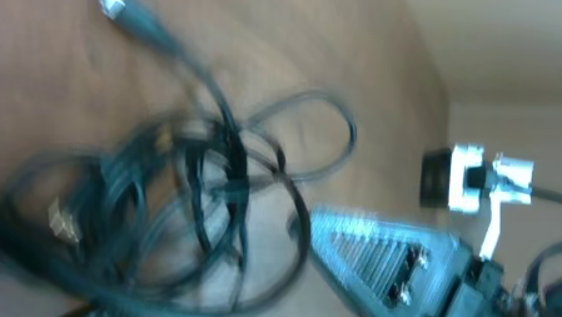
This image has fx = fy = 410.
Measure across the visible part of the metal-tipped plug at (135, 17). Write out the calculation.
Actual size ≈ 1.8 cm
Edges: (123, 28), (147, 8)
Size in the image = √((147 - 123)² + (28 - 8)²) = 31 px
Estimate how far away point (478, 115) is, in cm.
103.0
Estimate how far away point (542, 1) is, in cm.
61.0
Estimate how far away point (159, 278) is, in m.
0.248
